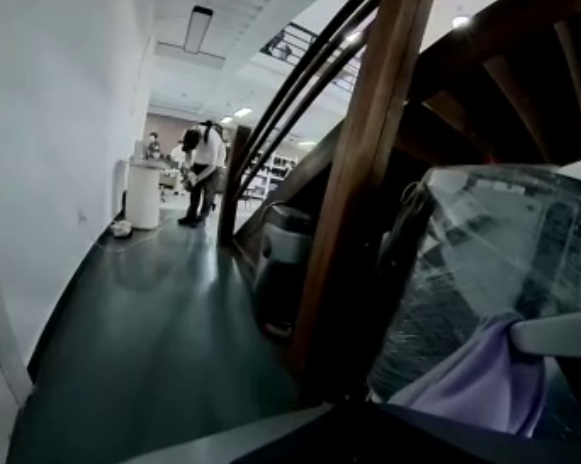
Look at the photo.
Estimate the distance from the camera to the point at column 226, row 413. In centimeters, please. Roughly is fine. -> ~84cm
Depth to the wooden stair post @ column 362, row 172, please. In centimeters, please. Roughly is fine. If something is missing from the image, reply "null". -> ~91cm
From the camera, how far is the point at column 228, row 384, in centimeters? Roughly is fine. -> ~99cm
